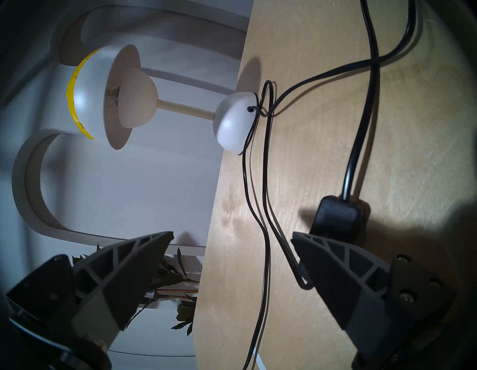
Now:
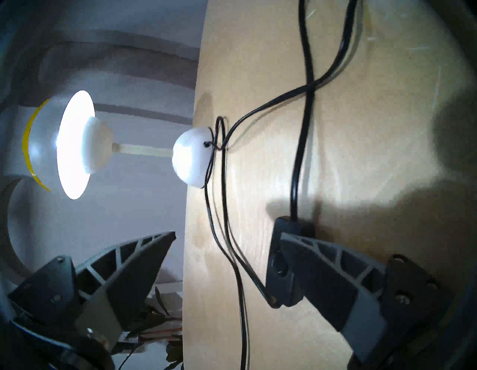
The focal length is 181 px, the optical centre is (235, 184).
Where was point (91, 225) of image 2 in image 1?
[127, 184]
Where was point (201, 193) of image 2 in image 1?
[238, 159]
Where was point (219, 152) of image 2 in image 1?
[264, 118]
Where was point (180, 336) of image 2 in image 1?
[194, 298]
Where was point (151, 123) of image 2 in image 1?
[192, 91]
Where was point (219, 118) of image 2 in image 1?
[268, 82]
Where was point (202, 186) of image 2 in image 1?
[240, 153]
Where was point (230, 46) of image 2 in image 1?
[287, 12]
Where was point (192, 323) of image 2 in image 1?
[210, 285]
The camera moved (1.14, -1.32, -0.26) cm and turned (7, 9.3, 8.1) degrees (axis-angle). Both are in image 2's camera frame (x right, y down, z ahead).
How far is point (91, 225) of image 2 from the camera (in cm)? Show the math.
Same point in image 1: (127, 184)
Lens distortion: too large to triangulate
Depth ≈ 122.4 cm
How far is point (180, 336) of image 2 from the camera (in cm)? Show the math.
Same point in image 1: (194, 298)
Lens distortion: too large to triangulate
Depth ≈ 107.9 cm
